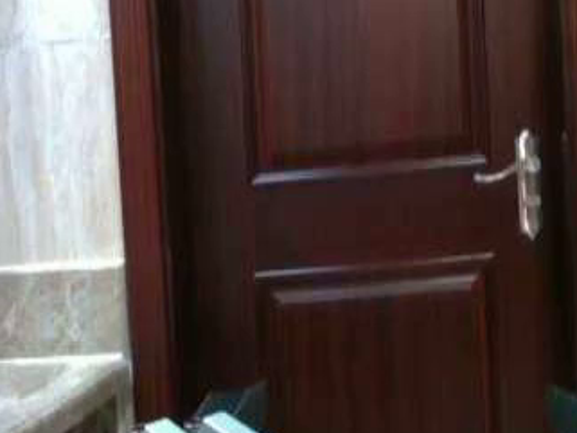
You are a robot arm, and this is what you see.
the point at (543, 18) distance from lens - 966 mm
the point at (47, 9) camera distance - 1043 mm
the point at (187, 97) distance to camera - 1093 mm
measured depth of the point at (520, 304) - 993 mm
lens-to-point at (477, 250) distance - 1007 mm
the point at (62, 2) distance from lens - 1040 mm
